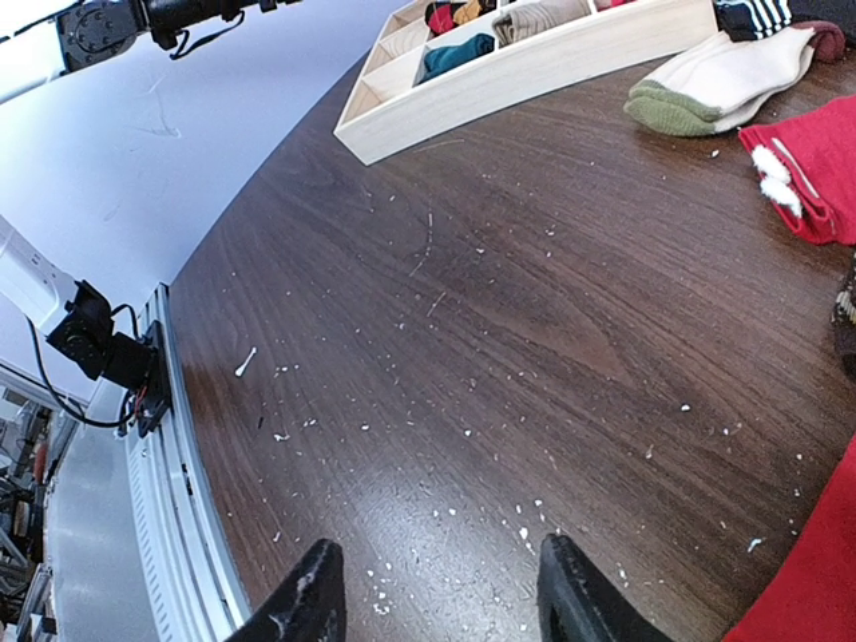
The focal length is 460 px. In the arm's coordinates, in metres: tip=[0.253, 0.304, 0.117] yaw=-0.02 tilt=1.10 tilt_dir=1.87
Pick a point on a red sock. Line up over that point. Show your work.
Red sock: pixel (780, 615)
Going straight down, the gripper lands at: (578, 565)
Offset right in the picture ≈ 0.080 m
Offset up in the picture ≈ -0.037 m
Picture right, in the arm's axes = (cos(yaw), sin(yaw)) = (cos(-0.02), sin(-0.02)) = (1.000, -0.020)
Picture up, in the arm's axes = (-sin(yaw), cos(yaw)) = (0.020, 1.000)
Move = offset right · picture right + offset up · picture up = 0.080 · (1.000, -0.020) + (-0.037) · (0.020, 1.000) = (0.079, -0.039) m
Goal = tip + move = (0.253, 0.304) + (0.079, -0.039) = (0.332, 0.265) m
Distance to move = √(0.079² + (-0.039)²) = 0.088 m
Already lined up (within 0.02 m)? 0.088 ≥ 0.02, so no
